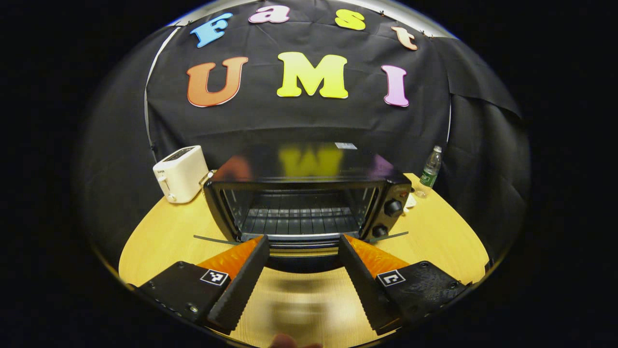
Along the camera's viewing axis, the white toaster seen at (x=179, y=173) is 343 millimetres out.
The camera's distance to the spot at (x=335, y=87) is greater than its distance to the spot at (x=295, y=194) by 215 millimetres.
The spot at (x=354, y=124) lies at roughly 672 millimetres from the camera.
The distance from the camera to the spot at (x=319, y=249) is 284 millimetres.
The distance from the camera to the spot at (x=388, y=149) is 724 millimetres.
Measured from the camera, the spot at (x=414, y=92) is 576 millimetres away.
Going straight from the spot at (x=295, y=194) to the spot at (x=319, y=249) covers 166 millimetres.
